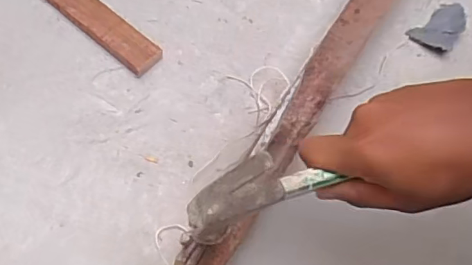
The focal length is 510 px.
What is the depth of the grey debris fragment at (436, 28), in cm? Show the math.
Edges: (414, 42), (462, 5)
Physical size: about 6.6 cm
Apparent size = sqrt((462 - 414)^2 + (42 - 5)^2) = 61 px
Distance = focal length * physical size / apparent size = 510 * 6.6 / 61 = 55.2 cm
